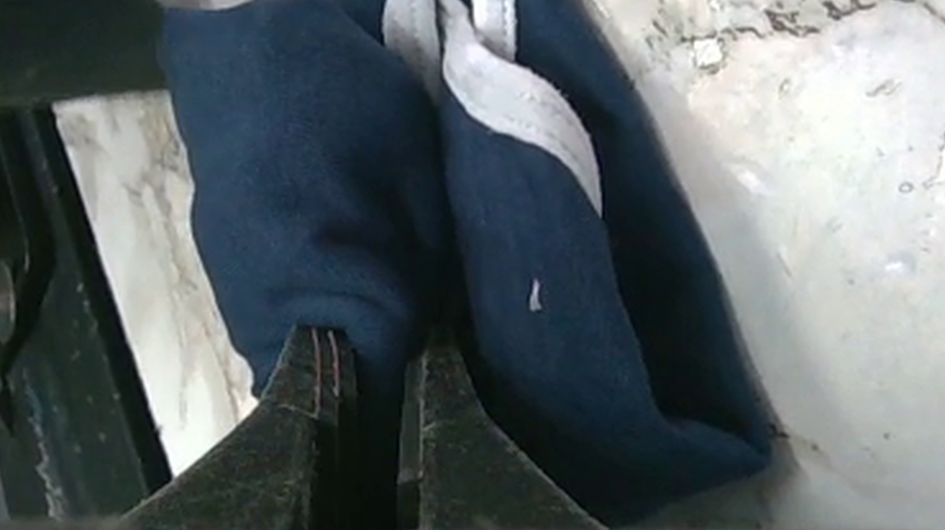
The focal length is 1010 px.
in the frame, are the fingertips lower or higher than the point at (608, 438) higher
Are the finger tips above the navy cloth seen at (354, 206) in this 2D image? no
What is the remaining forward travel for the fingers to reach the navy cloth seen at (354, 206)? 0.7 cm
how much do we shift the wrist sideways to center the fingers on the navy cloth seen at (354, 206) left by 0.5 cm
